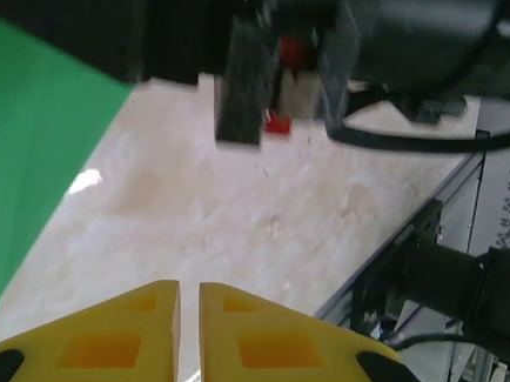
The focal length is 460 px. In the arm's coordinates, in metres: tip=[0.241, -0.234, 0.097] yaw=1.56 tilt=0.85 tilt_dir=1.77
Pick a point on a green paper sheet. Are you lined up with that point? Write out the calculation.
Green paper sheet: pixel (24, 112)
Spot straight below the gripper: (0, 190)
Gap right in the picture ≈ 0.011 m
Gap up in the picture ≈ 0.024 m
Picture right, in the arm's axes = (cos(yaw), sin(yaw)) = (cos(1.56), sin(1.56)) = (0.011, 1.000)
Picture up, in the arm's axes = (-sin(yaw), cos(yaw)) = (-1.000, 0.011)
Move = gap right × picture right + gap up × picture up = 0.011 × (0.011, 1.000) + 0.024 × (-1.000, 0.011) = (-0.024, 0.011) m
Target = tip + move = (0.241, -0.234) + (-0.024, 0.011) = (0.217, -0.223) m
Length of the move = √((-0.024)² + 0.011²) = 0.026 m
Lined up (within 0.02 m)? 0.026 ≥ 0.02, so no
